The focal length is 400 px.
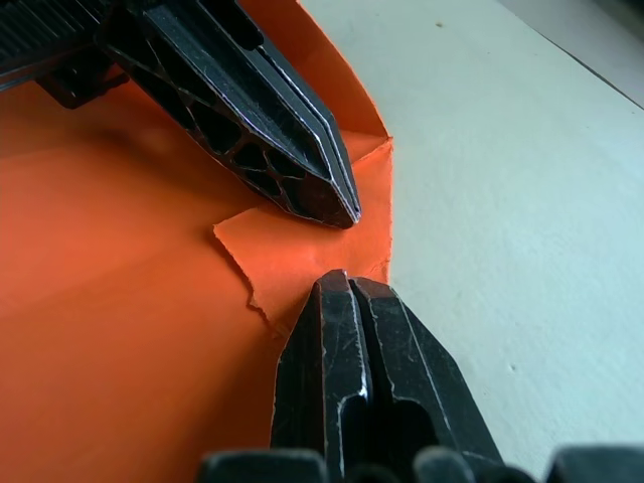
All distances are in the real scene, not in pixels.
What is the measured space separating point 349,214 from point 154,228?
52mm

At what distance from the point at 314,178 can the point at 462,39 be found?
0.457 feet

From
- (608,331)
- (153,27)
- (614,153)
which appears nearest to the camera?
(153,27)

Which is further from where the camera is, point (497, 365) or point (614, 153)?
point (614, 153)

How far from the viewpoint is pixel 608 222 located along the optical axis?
0.14 meters

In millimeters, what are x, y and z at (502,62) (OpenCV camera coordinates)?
(87, -85, 190)

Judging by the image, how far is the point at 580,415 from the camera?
0.10 metres

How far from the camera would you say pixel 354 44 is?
0.17 meters

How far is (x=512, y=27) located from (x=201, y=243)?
0.21 meters

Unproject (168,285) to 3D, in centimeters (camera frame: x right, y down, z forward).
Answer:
(-3.7, 1.1, 9.5)

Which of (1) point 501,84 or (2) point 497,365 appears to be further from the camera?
(1) point 501,84

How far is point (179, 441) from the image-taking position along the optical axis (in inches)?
3.06

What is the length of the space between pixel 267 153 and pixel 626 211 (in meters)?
0.14

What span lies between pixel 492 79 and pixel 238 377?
16.9 cm

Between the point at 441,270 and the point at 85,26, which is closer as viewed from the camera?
the point at 85,26

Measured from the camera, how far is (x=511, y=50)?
0.649 feet

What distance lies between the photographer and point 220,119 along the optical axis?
0.332ft

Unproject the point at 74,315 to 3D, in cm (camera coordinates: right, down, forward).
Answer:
(-5.5, 1.7, 8.6)

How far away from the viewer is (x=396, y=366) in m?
0.06

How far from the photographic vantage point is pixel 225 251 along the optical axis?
102 millimetres

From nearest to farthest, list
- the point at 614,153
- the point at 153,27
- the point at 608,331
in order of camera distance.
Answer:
the point at 153,27
the point at 608,331
the point at 614,153

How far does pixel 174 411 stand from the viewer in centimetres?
8.1
